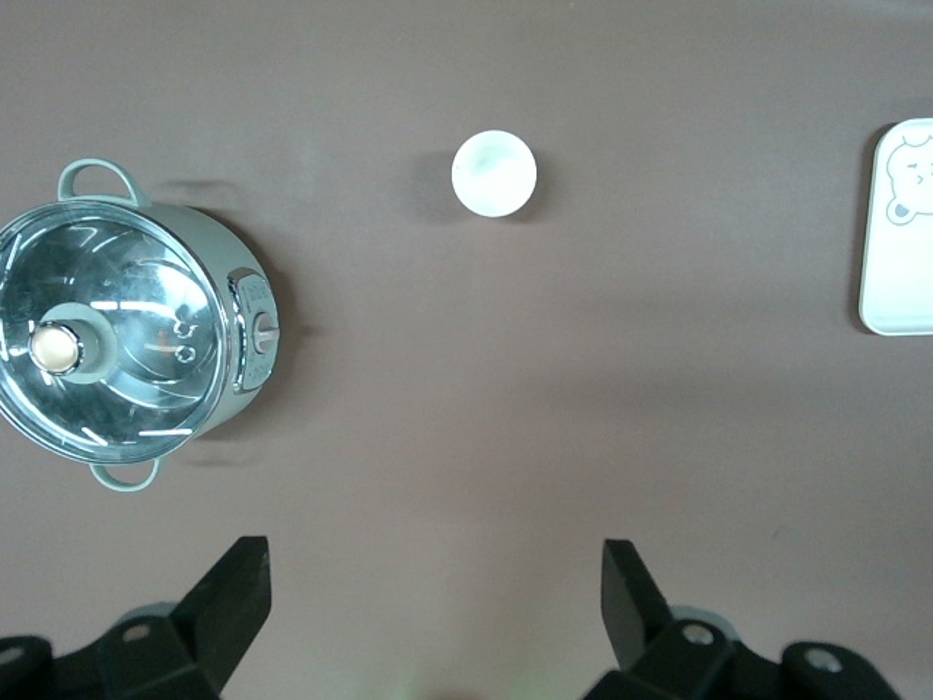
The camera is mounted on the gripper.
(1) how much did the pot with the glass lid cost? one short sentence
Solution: I can't tell its price from the photo.
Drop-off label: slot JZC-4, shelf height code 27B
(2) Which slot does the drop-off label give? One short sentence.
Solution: The label gives slot JZC-4.
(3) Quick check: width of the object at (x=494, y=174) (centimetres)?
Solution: 7.9 cm.
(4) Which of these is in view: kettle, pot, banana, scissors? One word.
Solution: Pot
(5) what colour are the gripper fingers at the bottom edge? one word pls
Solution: Black
